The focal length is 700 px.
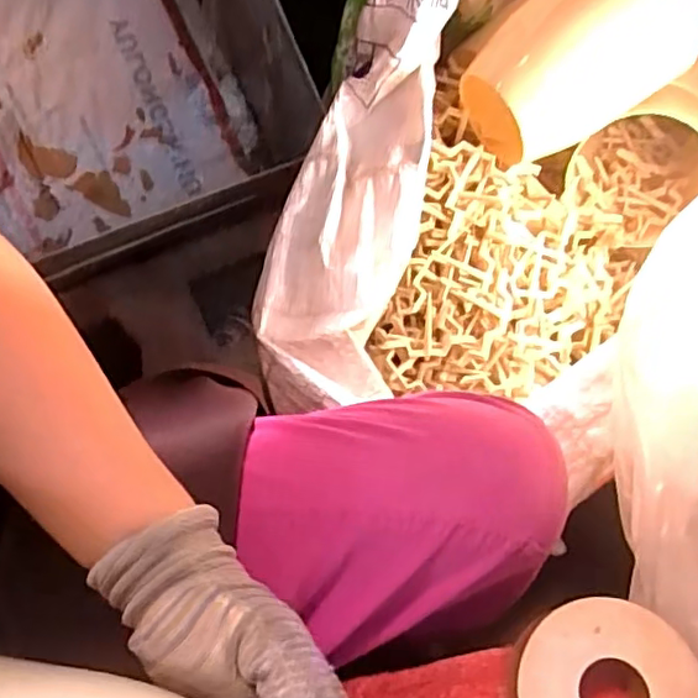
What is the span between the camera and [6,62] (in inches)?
30.38

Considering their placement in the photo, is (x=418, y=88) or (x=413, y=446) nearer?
(x=413, y=446)

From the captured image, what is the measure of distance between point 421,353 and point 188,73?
0.437 meters

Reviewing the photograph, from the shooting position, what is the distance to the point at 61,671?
26.6 cm

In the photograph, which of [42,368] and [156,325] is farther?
[156,325]

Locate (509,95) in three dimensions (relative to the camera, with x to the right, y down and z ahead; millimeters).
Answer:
(141, -220, 642)

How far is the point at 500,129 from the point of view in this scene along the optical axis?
717 mm

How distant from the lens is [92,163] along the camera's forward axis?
785 millimetres

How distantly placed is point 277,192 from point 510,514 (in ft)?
1.584

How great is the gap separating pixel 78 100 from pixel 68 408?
1.955 ft

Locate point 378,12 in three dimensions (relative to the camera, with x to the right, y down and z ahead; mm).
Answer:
(25, -290, 638)

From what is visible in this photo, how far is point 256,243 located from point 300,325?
0.193m

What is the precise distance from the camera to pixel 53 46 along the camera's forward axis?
791 mm

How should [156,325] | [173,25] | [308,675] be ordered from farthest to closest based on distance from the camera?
[173,25] → [156,325] → [308,675]

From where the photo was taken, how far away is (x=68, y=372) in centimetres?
31.0

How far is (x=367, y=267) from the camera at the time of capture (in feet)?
1.951

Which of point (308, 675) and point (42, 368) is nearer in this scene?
point (308, 675)

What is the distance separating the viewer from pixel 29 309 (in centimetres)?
30.6

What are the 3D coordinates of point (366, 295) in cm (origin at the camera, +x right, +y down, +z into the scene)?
(1.4, -4.3, 59.0)

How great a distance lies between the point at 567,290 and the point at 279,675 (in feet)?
1.822

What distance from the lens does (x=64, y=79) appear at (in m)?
0.789

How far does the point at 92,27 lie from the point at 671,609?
79.9cm

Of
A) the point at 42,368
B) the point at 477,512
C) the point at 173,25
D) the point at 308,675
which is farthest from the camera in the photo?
the point at 173,25
